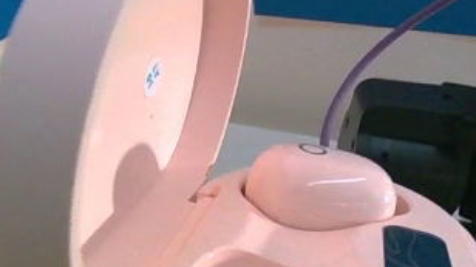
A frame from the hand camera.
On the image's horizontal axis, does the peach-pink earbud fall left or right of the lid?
right
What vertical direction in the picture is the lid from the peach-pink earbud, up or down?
up
